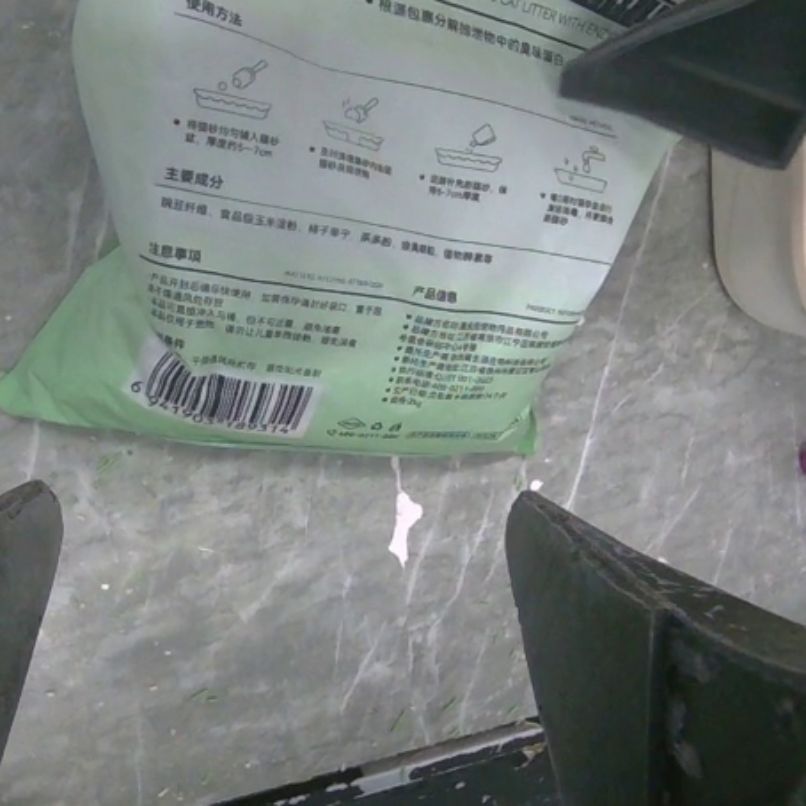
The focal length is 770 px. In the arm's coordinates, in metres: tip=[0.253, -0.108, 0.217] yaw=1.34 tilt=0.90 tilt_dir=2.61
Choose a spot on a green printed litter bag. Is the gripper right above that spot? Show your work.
Green printed litter bag: pixel (373, 203)
Where the gripper would land: (151, 433)
Gap right in the picture: about 0.066 m
Gap up in the picture: about 0.082 m
Picture right, in the arm's axes = (cos(yaw), sin(yaw)) = (cos(1.34), sin(1.34)) = (0.229, 0.973)
Picture up, in the arm's axes = (-sin(yaw), cos(yaw)) = (-0.973, 0.229)
Move = gap right * picture right + gap up * picture up = 0.066 * (0.229, 0.973) + 0.082 * (-0.973, 0.229) = (-0.065, 0.083) m
Target = tip + move = (0.253, -0.108) + (-0.065, 0.083) = (0.188, -0.025) m
Distance to move = sqrt((-0.065)^2 + 0.083^2) = 0.105 m
Lined up (within 0.02 m)? 0.105 >= 0.02, so no
